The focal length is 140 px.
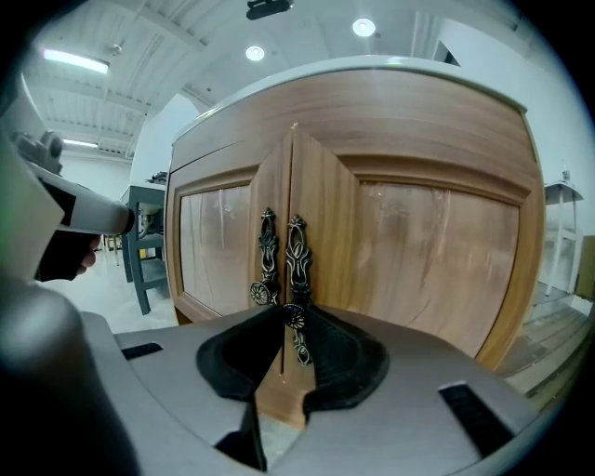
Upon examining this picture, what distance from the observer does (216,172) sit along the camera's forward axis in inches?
6.18

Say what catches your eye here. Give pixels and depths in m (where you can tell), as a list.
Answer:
- little round knob [295, 317]
- cabinet door [418, 252]: 0.090 m
- dark metal handle [297, 252]: 0.111 m

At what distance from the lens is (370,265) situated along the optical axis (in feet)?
0.337

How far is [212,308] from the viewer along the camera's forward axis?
18.5cm

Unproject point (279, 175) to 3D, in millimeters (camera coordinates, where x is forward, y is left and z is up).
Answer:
(120, 14, 56)

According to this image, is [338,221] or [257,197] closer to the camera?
[338,221]

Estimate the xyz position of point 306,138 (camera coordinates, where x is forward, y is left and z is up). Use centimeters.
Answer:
(10.9, -1.0, 8.7)

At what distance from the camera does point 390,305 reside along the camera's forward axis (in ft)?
0.320

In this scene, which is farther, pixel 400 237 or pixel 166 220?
pixel 166 220

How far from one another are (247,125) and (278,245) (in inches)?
5.62

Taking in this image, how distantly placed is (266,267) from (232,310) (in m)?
0.103

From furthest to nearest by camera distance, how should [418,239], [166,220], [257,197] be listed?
[166,220]
[257,197]
[418,239]

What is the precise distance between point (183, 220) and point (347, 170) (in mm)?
253

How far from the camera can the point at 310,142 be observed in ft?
0.352

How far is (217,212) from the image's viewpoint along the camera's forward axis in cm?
16.4

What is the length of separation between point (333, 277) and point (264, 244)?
6.4 centimetres

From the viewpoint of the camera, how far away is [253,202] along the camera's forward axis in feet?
0.444

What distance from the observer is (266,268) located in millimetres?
121
